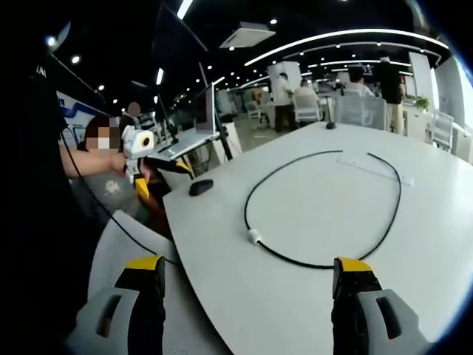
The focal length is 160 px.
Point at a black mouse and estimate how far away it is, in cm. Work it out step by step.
Location: (200, 187)
Opposite edges: (188, 193), (213, 180)
Apparent size = sqrt((213 - 188)**2 + (193 - 180)**2) = 28 px
Real size ~ 10.0 cm
Distance from the camera = focal length * real size / apparent size = 160 * 10.0 / 28 = 57.1 cm
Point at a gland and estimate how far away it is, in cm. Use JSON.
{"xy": [253, 237], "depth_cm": 31.5}
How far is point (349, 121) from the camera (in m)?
0.94
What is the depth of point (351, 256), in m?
0.21
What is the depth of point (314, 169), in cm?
49.8
